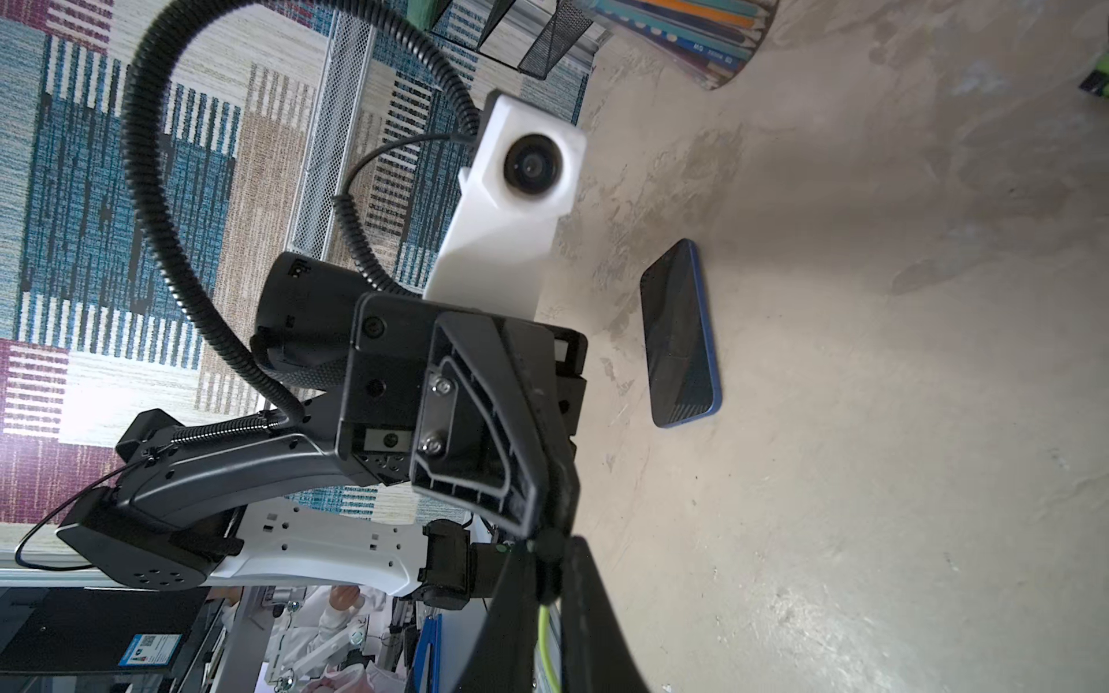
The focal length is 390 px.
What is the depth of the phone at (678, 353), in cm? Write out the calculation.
Physical size ≈ 15.0 cm
Edges: (663, 255), (689, 421)
Size in pixels = √((689 - 663)² + (421 - 255)²) = 168 px
Depth = focal length · physical size / size in pixels = 390 · 15.0 / 168 = 34.8 cm
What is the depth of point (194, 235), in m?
0.609
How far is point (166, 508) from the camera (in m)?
0.288
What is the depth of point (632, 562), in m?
0.346
